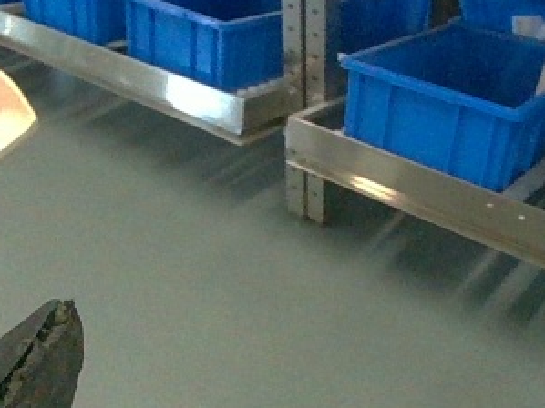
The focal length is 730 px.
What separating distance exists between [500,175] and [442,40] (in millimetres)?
467

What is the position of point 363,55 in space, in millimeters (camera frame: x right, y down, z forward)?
(167, -270, 1307)

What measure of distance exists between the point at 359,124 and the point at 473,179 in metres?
0.237

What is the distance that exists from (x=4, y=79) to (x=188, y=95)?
123.2 cm

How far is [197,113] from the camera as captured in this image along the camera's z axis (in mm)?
1569

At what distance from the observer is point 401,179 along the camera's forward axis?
127.8 cm

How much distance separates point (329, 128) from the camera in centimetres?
145.4

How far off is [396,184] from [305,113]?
0.245 metres

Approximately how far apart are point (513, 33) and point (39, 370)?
159.3 cm

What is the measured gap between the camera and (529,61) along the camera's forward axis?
4.934ft

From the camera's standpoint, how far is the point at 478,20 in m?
1.602

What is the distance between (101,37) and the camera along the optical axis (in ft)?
5.791

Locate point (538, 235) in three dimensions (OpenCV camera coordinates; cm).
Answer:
(42.4, 5.1, 114.4)

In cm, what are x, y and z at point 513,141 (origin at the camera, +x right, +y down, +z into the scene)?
(38.7, -10.1, 114.9)

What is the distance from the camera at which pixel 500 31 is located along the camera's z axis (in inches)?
60.80

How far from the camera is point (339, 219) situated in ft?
5.702

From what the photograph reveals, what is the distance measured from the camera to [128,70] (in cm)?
168.5

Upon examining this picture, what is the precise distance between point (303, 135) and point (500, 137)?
401 millimetres
